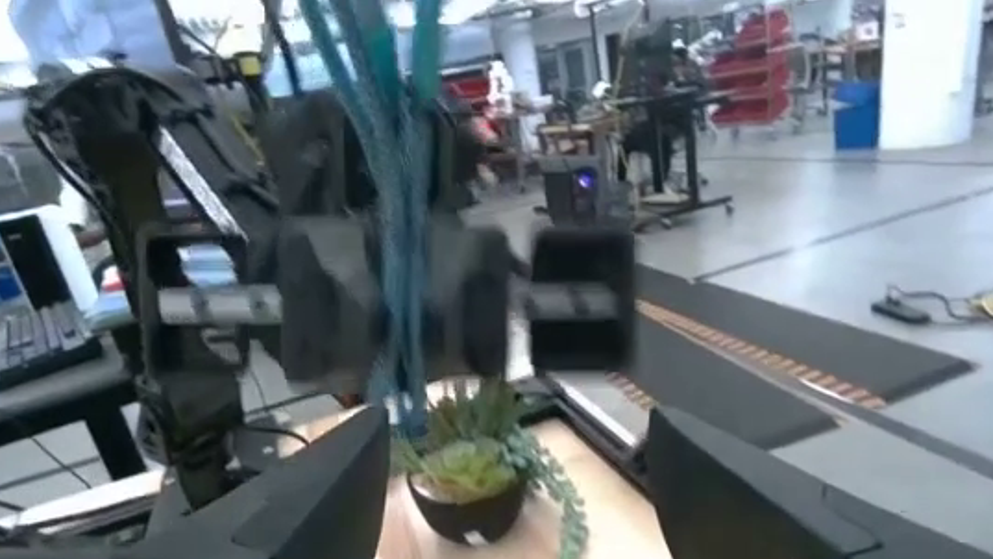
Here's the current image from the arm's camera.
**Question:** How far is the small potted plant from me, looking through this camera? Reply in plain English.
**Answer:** The range from the camera to the small potted plant is 479 mm.

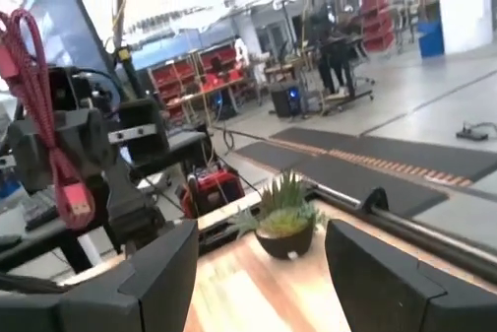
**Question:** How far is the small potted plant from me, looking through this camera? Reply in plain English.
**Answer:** The range from the camera to the small potted plant is 519 mm.

